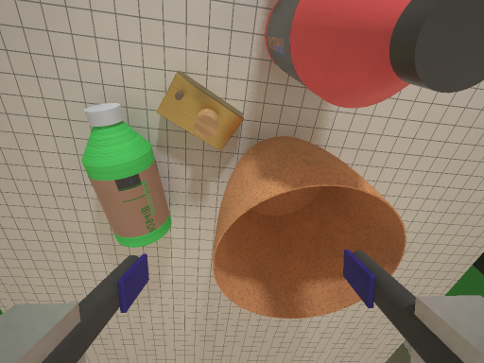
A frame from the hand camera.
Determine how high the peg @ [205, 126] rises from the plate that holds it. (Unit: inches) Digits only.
0.9
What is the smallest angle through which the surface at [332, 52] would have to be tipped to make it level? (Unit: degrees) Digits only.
60
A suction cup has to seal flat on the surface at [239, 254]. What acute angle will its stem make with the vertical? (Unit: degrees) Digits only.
84
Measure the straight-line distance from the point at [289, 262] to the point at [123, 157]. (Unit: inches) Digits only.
8.2
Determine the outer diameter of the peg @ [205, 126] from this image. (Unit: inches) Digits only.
0.8
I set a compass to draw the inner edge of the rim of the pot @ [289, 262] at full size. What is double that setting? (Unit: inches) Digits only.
5.8
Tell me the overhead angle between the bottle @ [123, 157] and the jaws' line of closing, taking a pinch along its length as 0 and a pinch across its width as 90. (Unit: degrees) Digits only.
88
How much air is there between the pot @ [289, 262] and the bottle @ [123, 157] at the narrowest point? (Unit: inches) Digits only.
2.7
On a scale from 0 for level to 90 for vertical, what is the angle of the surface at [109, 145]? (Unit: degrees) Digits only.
37
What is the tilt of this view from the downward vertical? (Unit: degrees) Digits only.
31
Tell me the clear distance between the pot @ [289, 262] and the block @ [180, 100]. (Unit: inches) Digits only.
0.9
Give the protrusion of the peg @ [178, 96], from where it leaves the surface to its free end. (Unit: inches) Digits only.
0.4
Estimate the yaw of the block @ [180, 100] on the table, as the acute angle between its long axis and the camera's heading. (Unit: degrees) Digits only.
51
